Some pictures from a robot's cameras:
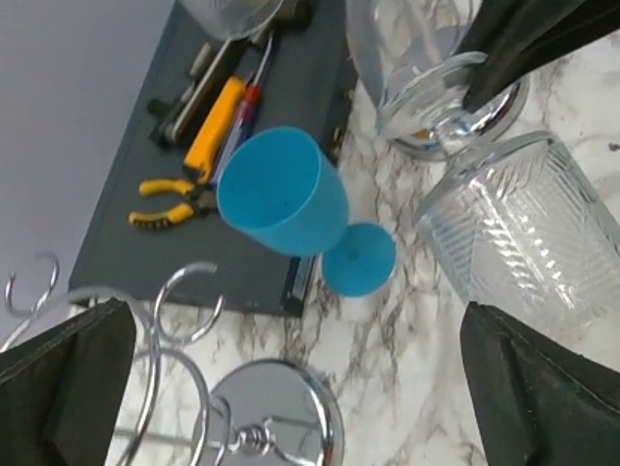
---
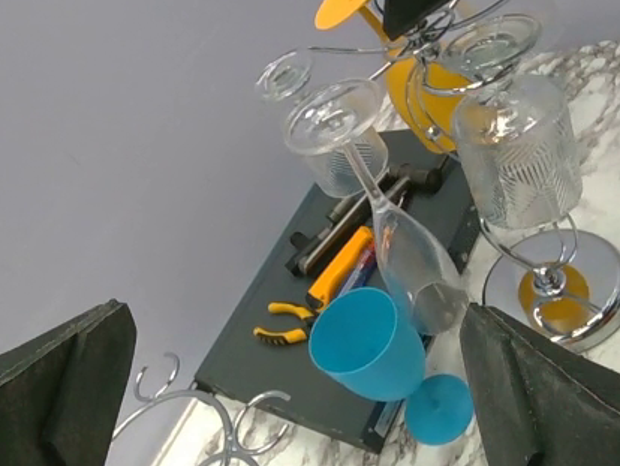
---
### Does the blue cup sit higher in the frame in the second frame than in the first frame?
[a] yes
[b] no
[b]

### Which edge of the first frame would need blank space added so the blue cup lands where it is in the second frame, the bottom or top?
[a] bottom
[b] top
[b]

